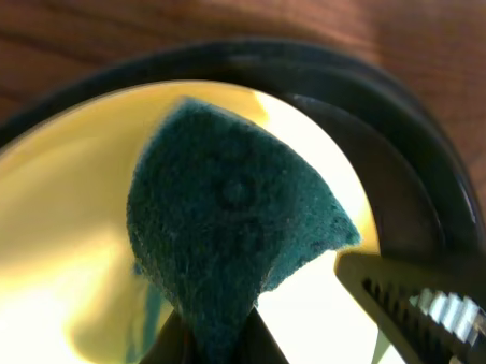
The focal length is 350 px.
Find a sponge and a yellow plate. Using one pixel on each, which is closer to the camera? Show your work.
Sponge: pixel (237, 215), depth ≈ 7.5 cm
Yellow plate: pixel (12, 300), depth ≈ 10.2 cm
Depths: 7.5 < 10.2
Closer to the camera: sponge
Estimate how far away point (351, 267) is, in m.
0.167
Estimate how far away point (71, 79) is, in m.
0.111
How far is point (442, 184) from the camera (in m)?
0.199
